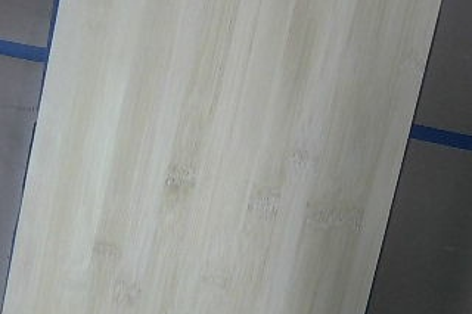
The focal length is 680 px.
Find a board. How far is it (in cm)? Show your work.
Position in the image: (230, 95)
Edges: (33, 147), (386, 226)
Size in pixels = sqrt((386 - 33)**2 + (226 - 147)**2) = 362 px
Real size ~ 24.1 cm
Depth = focal length * real size / size in pixels = 680 * 24.1 / 362 = 45.3 cm
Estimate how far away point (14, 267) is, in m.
0.465
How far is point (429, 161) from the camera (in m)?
0.462
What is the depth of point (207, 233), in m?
0.459
